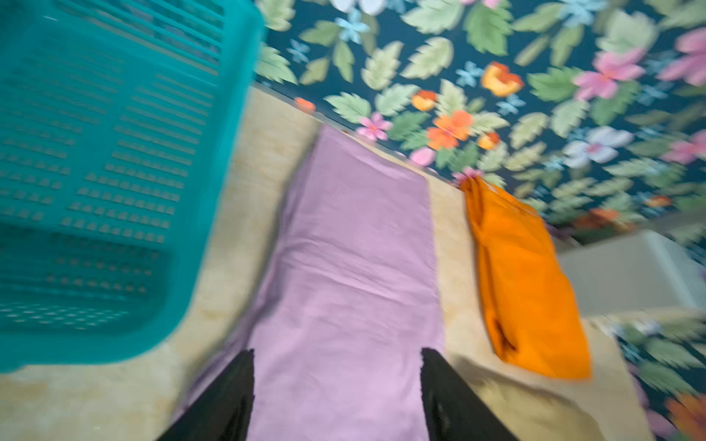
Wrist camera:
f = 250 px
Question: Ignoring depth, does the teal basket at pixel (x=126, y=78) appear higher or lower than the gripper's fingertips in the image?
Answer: The teal basket at pixel (x=126, y=78) is higher in the image.

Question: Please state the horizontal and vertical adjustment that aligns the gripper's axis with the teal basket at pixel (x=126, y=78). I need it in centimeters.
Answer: The gripper should go 26 centimeters to the left and 10 centimeters up.

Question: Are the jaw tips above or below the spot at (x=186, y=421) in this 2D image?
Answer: The jaw tips appear above the spot at (x=186, y=421) in the 2D image.

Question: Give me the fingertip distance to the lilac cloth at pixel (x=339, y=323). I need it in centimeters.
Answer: About 20 centimeters.

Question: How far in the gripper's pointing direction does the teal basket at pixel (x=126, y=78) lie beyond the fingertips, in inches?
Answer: Still 11 inches.

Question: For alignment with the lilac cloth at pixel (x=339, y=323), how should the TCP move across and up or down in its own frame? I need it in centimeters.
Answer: The sideways and vertical offset from the gripper's axis to the lilac cloth at pixel (x=339, y=323) is 1 centimeter to the left and 14 centimeters down.

